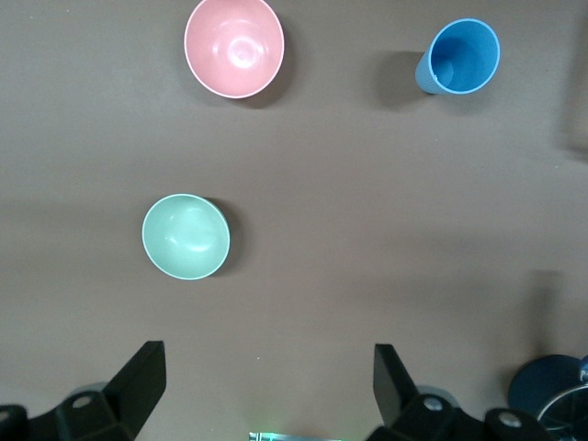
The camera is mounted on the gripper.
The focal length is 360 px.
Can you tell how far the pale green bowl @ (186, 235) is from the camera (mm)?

That's 586 mm.

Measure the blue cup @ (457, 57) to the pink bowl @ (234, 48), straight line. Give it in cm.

It comes to 31.7 cm.

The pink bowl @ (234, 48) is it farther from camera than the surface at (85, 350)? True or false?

False.

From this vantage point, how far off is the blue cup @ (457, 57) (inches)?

Depth: 19.5 in.

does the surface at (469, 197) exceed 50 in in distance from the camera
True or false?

False.

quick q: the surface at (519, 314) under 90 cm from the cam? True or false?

True.

